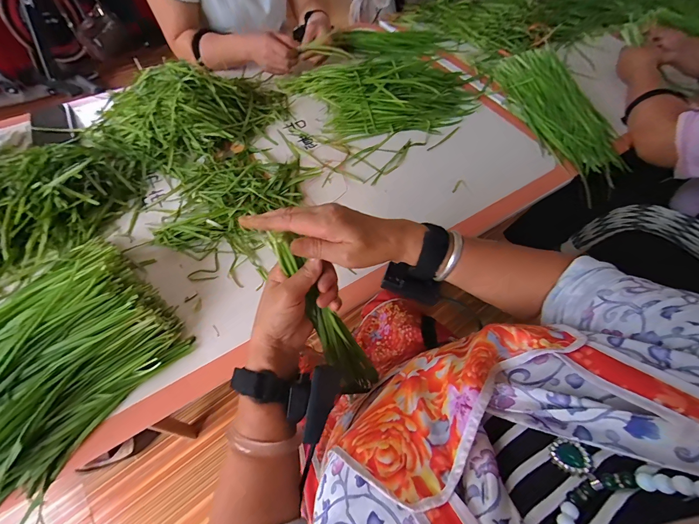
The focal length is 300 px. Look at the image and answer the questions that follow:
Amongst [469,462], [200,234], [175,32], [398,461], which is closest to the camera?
[469,462]

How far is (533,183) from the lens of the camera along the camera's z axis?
721 millimetres

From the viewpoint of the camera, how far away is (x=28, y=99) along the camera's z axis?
188.0 cm

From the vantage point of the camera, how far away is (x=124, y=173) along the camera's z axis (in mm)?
596

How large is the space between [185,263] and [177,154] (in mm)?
265

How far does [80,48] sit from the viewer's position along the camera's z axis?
1.98 m

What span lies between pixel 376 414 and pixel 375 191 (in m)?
0.42

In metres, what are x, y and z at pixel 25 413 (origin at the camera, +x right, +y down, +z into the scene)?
(-0.369, 0.173, 0.344)

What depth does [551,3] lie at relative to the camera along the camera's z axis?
1.00 metres

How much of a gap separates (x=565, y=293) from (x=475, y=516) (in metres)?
0.23

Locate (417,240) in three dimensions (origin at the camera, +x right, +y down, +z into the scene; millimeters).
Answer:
(70, -22, 311)

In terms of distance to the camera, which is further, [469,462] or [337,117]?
[337,117]

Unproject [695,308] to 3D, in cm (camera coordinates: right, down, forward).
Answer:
(25.9, 3.4, 22.6)

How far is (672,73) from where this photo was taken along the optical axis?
1.02 m

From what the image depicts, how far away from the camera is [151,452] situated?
0.98m

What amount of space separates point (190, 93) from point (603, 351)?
2.439ft

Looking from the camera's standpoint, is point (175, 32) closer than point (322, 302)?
No

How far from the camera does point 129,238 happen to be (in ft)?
1.72

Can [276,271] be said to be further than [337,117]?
No

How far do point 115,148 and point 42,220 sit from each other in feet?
0.71

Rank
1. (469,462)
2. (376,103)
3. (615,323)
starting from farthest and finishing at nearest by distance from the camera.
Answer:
(376,103), (615,323), (469,462)

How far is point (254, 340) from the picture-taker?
30.6cm

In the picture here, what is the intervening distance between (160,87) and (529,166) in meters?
0.81
